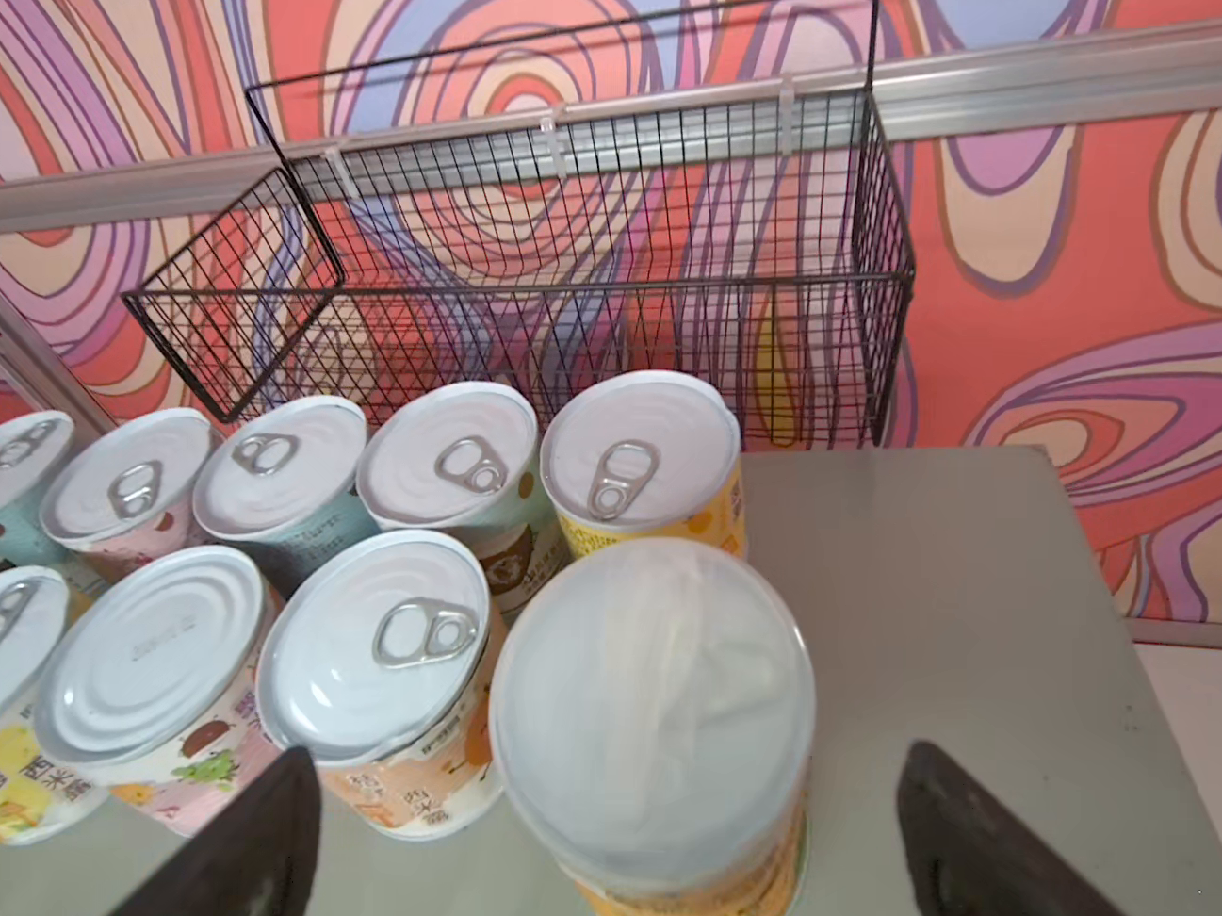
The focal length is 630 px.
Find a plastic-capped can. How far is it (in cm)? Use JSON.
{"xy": [649, 637], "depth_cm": 15.1}
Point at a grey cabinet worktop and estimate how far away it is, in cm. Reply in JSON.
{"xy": [934, 599], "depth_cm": 23.6}
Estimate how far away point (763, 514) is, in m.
0.28
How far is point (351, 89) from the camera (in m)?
0.43
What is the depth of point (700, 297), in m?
0.48
